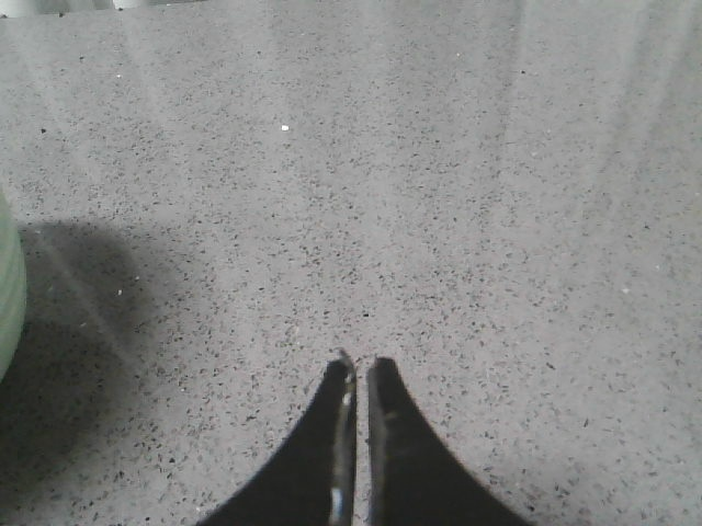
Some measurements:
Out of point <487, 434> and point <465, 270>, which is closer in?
point <487, 434>
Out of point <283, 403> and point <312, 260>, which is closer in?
point <283, 403>
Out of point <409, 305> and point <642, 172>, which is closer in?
point <409, 305>
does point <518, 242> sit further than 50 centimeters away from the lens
no
